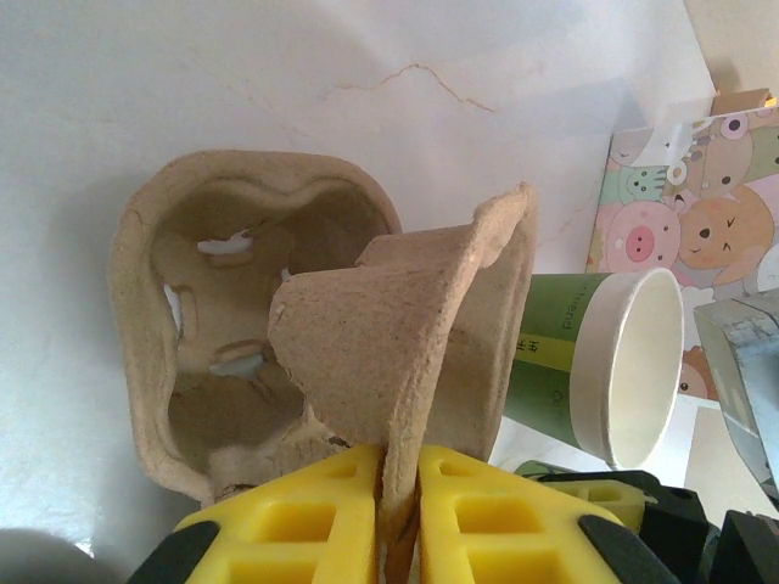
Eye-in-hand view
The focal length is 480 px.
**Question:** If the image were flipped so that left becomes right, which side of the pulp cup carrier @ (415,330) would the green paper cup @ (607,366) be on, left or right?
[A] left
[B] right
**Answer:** A

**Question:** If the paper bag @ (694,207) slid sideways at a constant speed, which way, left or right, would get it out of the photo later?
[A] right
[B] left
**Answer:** B

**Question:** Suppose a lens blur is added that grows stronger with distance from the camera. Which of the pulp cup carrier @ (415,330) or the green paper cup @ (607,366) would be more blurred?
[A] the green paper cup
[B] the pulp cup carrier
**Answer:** A

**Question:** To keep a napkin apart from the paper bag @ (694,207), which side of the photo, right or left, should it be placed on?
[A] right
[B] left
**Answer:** B

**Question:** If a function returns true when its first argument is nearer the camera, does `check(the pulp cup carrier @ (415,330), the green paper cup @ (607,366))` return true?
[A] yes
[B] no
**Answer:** A

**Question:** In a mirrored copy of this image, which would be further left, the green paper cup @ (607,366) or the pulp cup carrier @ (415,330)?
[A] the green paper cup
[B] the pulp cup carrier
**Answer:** A

